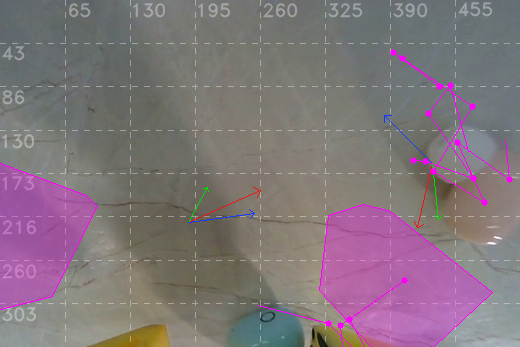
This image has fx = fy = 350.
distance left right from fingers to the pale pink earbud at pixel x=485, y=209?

right by 0.055m

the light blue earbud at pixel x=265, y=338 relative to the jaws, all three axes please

right by 0.007m, up by 0.002m and forward by 0.000m

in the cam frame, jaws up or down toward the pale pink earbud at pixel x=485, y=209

up

